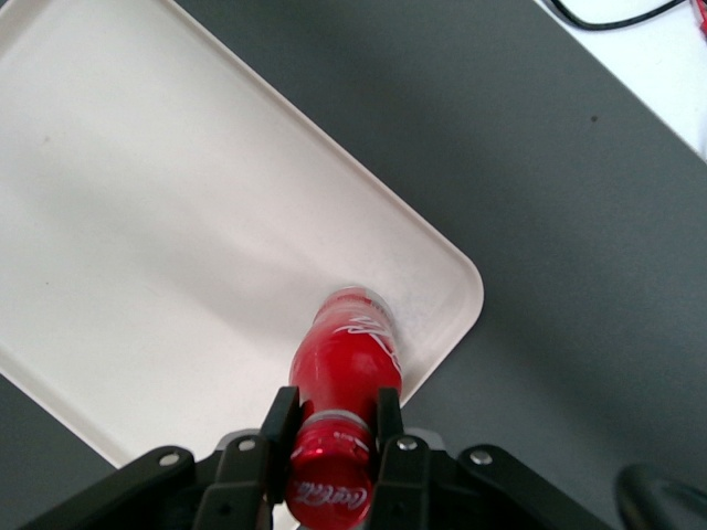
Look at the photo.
Quick one: depth of the tray near (156, 220)? I need it in centimetres.
=> 29.8 cm
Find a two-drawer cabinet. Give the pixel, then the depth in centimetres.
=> not in frame
What is the distance between the camera and pixel (576, 330)? I need it in centimetres.
=> 31.4 cm
Say the depth of the coke bottle near (350, 351). I need it in centimetres.
=> 16.1 cm
